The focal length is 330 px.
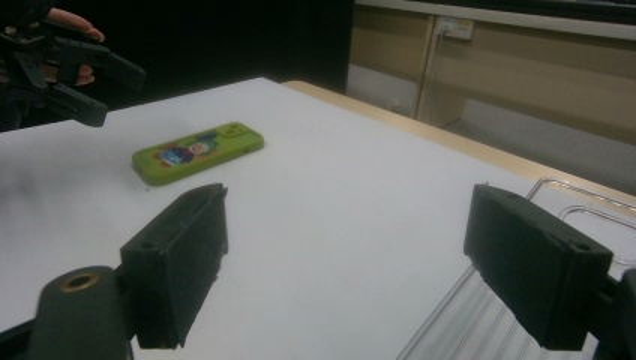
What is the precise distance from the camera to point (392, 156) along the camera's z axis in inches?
16.70

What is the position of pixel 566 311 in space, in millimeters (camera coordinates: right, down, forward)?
(52, 28, 68)

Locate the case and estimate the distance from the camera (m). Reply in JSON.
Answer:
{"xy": [198, 153], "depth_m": 0.399}

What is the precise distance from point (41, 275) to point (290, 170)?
0.244 m

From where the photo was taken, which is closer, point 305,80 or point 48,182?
point 48,182

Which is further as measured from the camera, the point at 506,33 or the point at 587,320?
the point at 506,33

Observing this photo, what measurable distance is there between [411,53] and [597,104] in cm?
85.1

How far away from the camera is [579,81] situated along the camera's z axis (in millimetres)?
1305

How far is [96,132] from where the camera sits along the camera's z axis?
1.497ft

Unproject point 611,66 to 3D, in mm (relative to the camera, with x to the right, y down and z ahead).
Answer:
(1105, -428, 1222)

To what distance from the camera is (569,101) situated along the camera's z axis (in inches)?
53.56

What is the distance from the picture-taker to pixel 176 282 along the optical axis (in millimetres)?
66

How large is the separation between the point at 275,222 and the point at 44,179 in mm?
271

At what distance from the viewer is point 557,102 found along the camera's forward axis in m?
1.389

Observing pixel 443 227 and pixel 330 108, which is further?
pixel 330 108

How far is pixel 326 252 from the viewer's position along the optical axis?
0.279 metres

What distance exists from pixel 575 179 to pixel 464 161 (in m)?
0.151

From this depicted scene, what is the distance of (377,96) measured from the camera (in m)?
2.543
